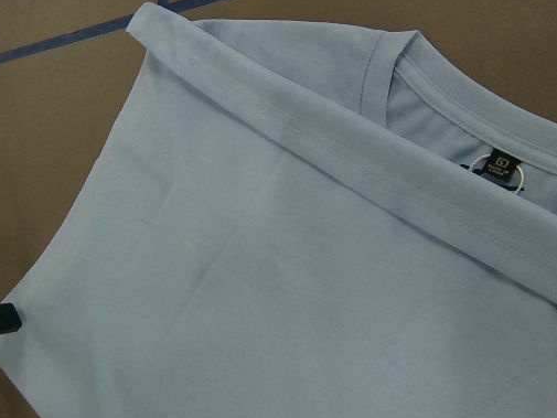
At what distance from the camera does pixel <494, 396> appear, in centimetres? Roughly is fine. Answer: ~26 centimetres
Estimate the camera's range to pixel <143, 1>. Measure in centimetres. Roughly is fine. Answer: ~39 centimetres
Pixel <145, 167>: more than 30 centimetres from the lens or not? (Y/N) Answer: Y
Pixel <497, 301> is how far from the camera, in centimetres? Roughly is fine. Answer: ~27 centimetres
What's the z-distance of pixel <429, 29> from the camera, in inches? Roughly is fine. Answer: ~12 inches
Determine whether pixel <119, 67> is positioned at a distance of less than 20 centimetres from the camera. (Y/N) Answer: N
